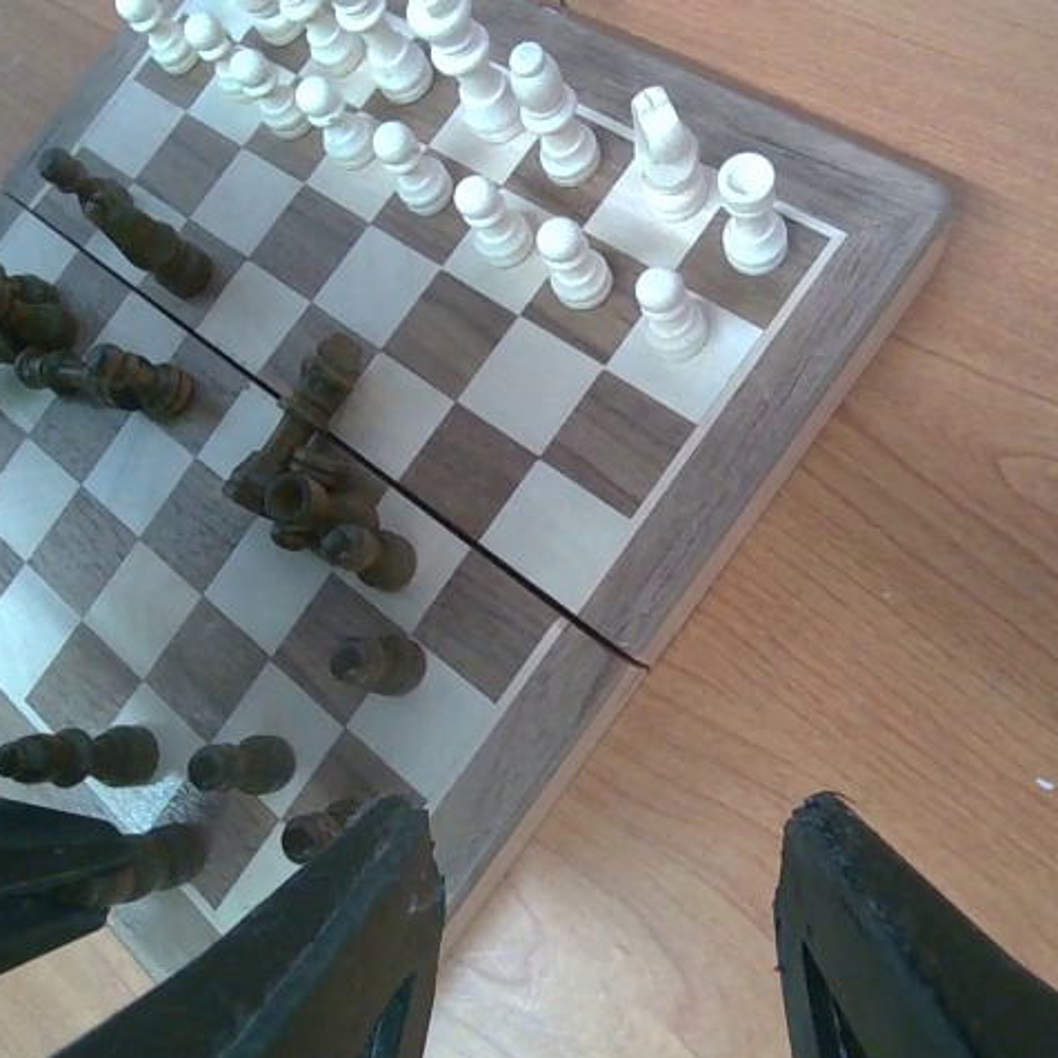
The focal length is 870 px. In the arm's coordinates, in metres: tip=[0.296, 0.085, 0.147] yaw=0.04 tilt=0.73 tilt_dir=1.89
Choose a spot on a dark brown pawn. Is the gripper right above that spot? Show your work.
Dark brown pawn: at (381, 665)
Going straight down, the gripper lands at: (737, 793)
Error right in the picture ≈ -0.079 m
Error up in the picture ≈ 0.029 m
Picture right, in the arm's axes = (cos(yaw), sin(yaw)) = (cos(0.04), sin(0.04)) = (0.999, 0.040)
Picture up, in the arm's axes = (-sin(yaw), cos(yaw)) = (-0.040, 0.999)
Move = error right · picture right + error up · picture up = -0.079 · (0.999, 0.040) + 0.029 · (-0.040, 0.999) = (-0.080, 0.026) m
New position = tip + move = (0.296, 0.085) + (-0.080, 0.026) = (0.216, 0.111) m
Distance to move = √((-0.080)² + 0.026²) = 0.084 m
Lined up (within 0.02 m)? 0.084 ≥ 0.02, so no
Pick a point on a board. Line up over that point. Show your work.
Board: at (574, 478)
Going straight down, the gripper lands at: (737, 793)
Error right in the picture ≈ -0.038 m
Error up in the picture ≈ 0.079 m
Picture right, in the arm's axes = (cos(yaw), sin(yaw)) = (cos(0.04), sin(0.04)) = (0.999, 0.040)
Picture up, in the arm's axes = (-sin(yaw), cos(yaw)) = (-0.040, 0.999)
Move = error right · picture right + error up · picture up = -0.038 · (0.999, 0.040) + 0.079 · (-0.040, 0.999) = (-0.041, 0.077) m
New position = tip + move = (0.296, 0.085) + (-0.041, 0.077) = (0.255, 0.162) m
Distance to move = √((-0.041)² + 0.077²) = 0.087 m
Lined up to begin with (within 0.02 m)? 0.087 ≥ 0.02, so no
